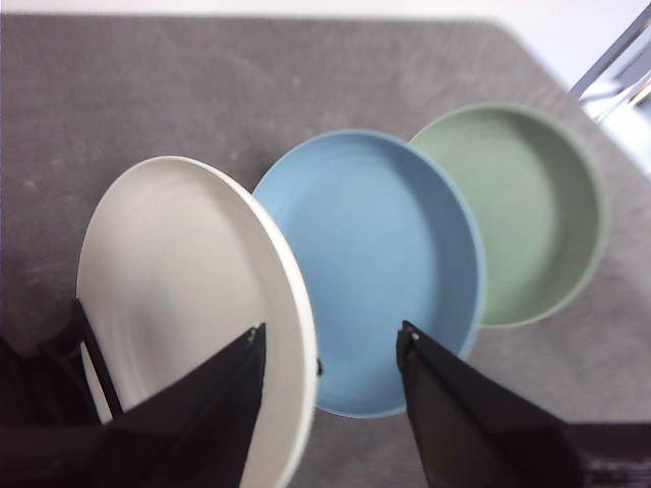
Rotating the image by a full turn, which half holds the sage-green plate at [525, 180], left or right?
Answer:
right
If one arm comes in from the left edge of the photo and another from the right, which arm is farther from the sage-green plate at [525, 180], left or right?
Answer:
left
